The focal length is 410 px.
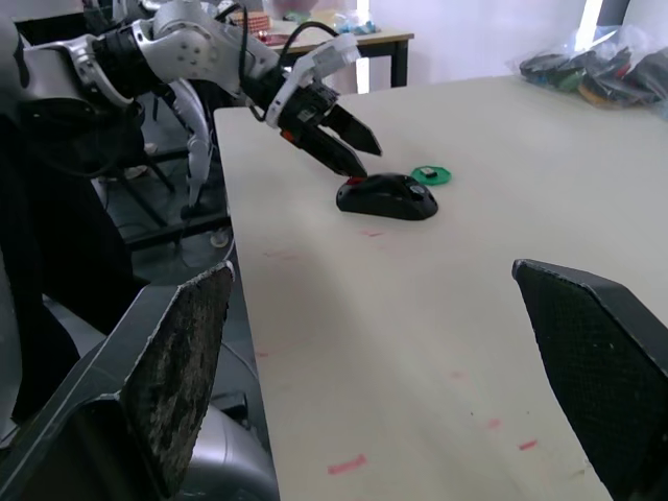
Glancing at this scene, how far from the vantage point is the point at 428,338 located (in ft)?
0.93

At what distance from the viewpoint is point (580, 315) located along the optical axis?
76mm

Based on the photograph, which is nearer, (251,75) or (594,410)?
(594,410)

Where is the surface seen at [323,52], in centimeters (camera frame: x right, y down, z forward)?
(-1.0, -17.5, 36.3)

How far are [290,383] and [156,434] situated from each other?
8.23 inches

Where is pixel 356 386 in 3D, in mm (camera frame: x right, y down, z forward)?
(14, 89, 257)

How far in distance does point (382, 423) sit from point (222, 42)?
352 millimetres

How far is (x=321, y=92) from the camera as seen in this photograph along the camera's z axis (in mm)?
387

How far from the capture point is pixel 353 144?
456 mm

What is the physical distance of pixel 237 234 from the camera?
415mm

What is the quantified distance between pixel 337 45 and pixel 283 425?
1.028ft

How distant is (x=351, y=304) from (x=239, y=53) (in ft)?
0.85

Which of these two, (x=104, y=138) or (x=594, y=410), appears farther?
(x=104, y=138)

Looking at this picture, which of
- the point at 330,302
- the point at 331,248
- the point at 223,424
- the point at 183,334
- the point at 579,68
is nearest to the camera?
the point at 183,334

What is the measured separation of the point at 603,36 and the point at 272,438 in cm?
95.1

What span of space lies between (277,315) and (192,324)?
243 millimetres

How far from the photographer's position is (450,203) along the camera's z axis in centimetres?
44.3

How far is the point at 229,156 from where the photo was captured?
0.59 metres

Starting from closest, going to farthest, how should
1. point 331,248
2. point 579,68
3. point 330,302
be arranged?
1. point 330,302
2. point 331,248
3. point 579,68

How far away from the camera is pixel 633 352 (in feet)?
0.21

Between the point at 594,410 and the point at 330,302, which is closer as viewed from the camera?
the point at 594,410

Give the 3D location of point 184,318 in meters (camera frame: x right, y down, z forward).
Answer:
(-0.027, 0.013, 0.072)

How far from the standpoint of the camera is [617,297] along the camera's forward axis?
71 mm
